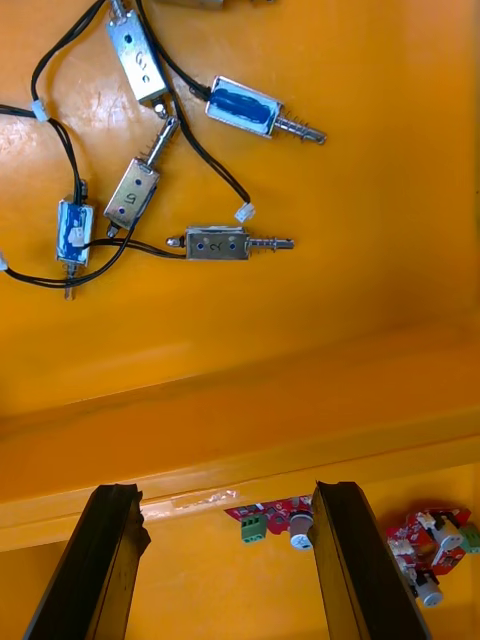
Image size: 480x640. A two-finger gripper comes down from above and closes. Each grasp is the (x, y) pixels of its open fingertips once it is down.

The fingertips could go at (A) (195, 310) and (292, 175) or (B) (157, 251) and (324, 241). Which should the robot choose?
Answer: B

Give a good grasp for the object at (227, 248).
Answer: [[165, 226], [312, 254]]

